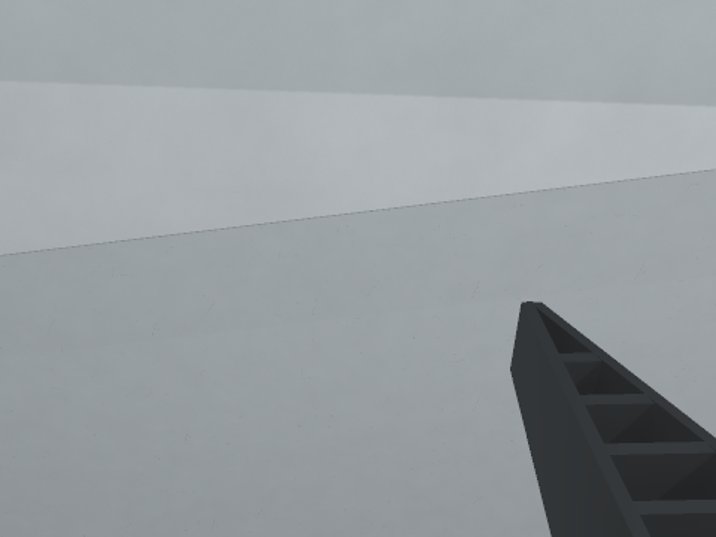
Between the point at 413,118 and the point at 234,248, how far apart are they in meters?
1.094

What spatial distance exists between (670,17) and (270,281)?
3.862 feet

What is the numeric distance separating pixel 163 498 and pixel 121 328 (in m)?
0.478

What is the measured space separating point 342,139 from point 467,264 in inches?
45.08

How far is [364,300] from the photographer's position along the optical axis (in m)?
1.559

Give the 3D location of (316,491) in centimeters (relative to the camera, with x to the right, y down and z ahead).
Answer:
(-8.8, 47.6, 186.2)

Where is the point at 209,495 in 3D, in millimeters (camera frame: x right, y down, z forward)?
(-316, 484, 1845)

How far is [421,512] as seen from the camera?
1931mm

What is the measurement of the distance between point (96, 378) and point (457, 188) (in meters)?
1.334

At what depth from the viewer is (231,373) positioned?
5.378 ft

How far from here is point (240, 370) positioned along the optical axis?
1636mm

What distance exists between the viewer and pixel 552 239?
1.511 m

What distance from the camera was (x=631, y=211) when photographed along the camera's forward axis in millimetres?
1489

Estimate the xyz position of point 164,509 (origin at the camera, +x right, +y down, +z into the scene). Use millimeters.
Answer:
(-415, 519, 1861)

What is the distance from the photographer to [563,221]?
1.490 meters

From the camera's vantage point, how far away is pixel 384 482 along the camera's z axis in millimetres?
1861

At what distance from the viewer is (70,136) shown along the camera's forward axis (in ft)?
1.278
